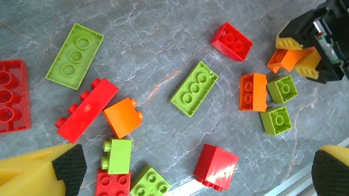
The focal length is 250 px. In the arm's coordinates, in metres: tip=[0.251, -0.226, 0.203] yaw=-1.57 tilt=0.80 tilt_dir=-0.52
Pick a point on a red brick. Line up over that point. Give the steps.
Red brick: pixel (215, 166)
Where the gripper would land: (126, 135)
Offset right in the picture ≈ 0.098 m
Offset up in the picture ≈ -0.037 m
Picture right, in the arm's axes = (cos(yaw), sin(yaw)) = (cos(-1.57), sin(-1.57)) = (0.001, -1.000)
Picture up, in the arm's axes = (-sin(yaw), cos(yaw)) = (1.000, 0.001)
Move = offset right × picture right + offset up × picture up = 0.098 × (0.001, -1.000) + (-0.037) × (1.000, 0.001) = (-0.037, -0.098) m
Target = tip + move = (0.251, -0.226) + (-0.037, -0.098) = (0.214, -0.324) m
Distance to move = √((-0.037)² + (-0.098)²) = 0.105 m
Lined up already (within 0.02 m)? 0.105 ≥ 0.02, so no
